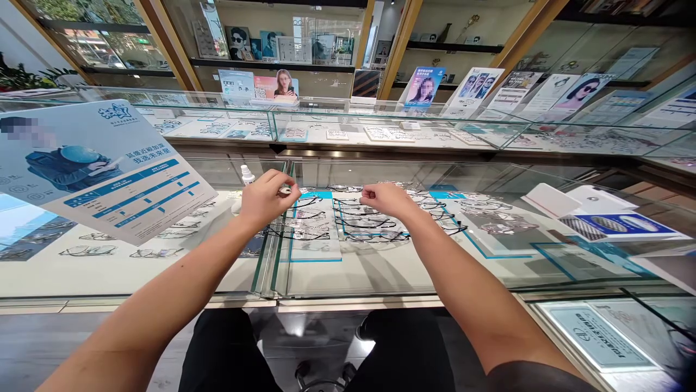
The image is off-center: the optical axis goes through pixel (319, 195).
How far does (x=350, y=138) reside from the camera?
1309mm

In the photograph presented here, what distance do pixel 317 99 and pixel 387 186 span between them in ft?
6.30

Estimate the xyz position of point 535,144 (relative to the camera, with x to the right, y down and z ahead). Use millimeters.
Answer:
(1867, -588, 1461)

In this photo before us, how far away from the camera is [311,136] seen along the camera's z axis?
4.332ft

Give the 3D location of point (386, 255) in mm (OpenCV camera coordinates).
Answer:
(222, 265, 563)

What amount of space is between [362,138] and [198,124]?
1367mm

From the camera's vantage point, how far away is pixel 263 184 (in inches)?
11.00

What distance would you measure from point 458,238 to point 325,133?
1233mm

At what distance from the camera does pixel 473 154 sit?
1492 mm

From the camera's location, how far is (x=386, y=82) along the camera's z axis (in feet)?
5.69

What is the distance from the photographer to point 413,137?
1.38 m

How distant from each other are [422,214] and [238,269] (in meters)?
0.53

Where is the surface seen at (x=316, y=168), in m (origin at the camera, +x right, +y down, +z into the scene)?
(-0.032, -0.331, 1.559)

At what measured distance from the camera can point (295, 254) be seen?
51.1 centimetres

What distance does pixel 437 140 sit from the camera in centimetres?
138.2

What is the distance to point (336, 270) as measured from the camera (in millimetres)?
513

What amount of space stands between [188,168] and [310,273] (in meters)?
0.49

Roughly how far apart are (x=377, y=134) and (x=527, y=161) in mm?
1610
